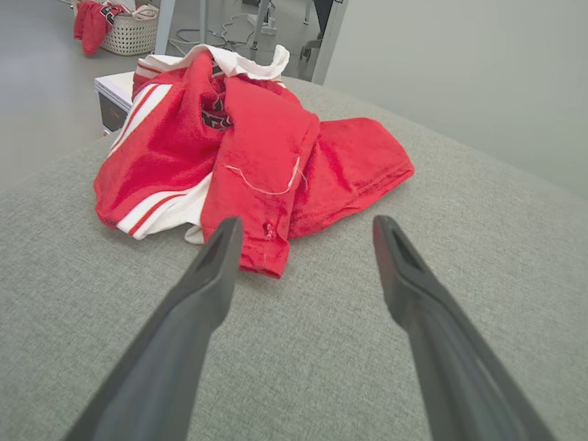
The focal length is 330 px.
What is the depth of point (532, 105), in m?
0.573
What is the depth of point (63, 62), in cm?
113.4
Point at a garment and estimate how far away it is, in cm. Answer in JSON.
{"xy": [254, 155], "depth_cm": 21.5}
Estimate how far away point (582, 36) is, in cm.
49.3
